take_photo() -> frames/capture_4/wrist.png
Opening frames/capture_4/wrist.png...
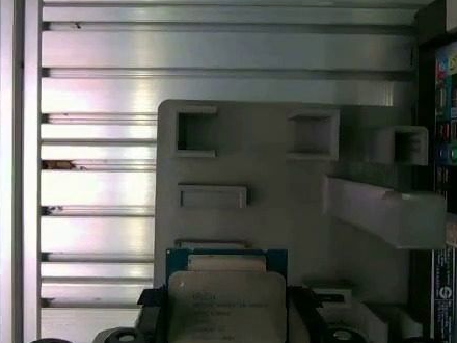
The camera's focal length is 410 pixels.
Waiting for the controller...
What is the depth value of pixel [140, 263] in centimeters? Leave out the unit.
35.4
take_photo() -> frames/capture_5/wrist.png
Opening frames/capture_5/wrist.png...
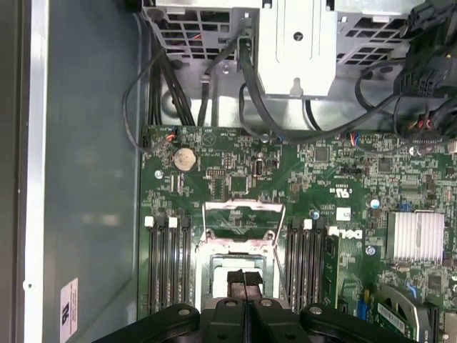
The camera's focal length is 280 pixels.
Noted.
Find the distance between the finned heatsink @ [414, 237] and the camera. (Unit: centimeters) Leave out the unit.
25.1
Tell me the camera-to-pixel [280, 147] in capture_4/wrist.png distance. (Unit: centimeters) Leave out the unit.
34.9
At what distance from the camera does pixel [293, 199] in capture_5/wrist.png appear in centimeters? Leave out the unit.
25.9
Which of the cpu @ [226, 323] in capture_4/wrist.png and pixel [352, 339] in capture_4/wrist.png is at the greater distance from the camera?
cpu @ [226, 323] in capture_4/wrist.png
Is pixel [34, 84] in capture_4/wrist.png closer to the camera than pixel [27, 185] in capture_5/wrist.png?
No.
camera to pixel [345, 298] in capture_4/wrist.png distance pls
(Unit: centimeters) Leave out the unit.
33.8
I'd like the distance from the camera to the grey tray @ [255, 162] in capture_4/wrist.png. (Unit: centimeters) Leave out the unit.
34.9
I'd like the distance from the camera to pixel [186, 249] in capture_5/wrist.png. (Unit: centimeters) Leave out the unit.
25.8
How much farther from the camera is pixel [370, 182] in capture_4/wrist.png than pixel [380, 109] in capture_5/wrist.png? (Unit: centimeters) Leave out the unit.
11.9
